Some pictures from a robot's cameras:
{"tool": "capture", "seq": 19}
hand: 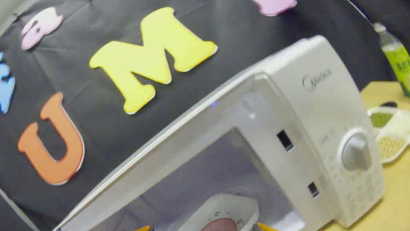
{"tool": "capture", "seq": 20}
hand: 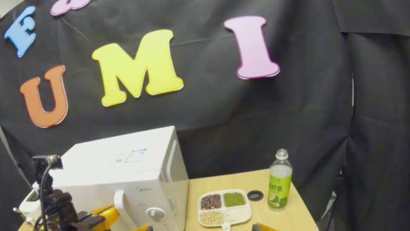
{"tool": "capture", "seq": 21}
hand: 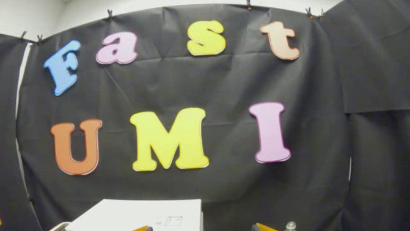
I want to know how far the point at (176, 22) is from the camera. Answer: Approximately 95.3 centimeters.
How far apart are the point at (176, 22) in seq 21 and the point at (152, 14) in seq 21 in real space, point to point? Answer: Approximately 14.5 centimeters.
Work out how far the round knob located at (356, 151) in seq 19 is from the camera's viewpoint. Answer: Approximately 14.2 centimeters.
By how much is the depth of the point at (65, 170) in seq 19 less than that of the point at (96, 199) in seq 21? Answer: 23.5 centimeters.
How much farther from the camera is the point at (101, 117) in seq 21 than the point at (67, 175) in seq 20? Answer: 43.9 centimeters.
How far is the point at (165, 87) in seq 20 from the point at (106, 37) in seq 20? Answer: Approximately 36.8 centimeters.
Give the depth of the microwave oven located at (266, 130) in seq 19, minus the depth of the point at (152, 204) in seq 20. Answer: -20.9 centimeters.
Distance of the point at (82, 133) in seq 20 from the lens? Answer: Approximately 79.3 centimeters.
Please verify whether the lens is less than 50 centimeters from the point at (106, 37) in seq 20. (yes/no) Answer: No.
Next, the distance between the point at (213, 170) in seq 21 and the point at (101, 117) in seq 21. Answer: Approximately 61.1 centimeters.
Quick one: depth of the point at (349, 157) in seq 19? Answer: Approximately 14.2 centimeters.
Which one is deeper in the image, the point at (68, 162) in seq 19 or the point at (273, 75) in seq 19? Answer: The point at (68, 162) in seq 19.
